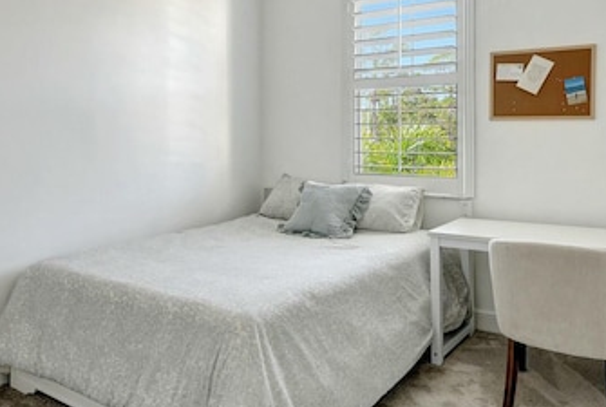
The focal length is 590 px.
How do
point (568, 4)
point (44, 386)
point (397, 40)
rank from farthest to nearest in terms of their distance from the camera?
point (397, 40)
point (568, 4)
point (44, 386)

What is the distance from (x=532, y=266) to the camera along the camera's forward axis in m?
2.34

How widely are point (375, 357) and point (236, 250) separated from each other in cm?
86

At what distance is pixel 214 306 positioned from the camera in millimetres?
2034

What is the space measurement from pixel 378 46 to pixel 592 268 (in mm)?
1955

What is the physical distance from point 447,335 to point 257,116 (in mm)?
1962

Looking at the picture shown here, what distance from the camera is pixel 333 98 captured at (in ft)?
12.7

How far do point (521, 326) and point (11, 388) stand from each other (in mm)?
2244

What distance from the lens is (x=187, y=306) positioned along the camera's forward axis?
207 centimetres

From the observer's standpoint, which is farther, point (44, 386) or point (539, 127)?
point (539, 127)

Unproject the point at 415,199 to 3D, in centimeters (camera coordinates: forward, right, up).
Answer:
(345, 64, 3)

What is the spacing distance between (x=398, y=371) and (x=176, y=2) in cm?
241

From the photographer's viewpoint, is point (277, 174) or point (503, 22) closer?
point (503, 22)

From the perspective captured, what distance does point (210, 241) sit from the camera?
123 inches

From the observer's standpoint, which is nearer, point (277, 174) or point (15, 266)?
point (15, 266)

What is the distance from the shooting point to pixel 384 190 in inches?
137

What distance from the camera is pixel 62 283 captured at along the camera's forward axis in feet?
8.14

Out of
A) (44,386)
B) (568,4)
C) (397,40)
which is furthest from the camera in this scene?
(397,40)

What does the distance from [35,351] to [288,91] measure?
234 cm

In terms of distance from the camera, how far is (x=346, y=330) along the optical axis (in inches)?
92.2

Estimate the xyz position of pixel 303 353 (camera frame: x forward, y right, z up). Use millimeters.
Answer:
(2081, -5, -508)

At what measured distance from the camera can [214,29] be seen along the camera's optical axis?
3.74m

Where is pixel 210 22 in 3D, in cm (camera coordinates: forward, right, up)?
(371, -61, 119)
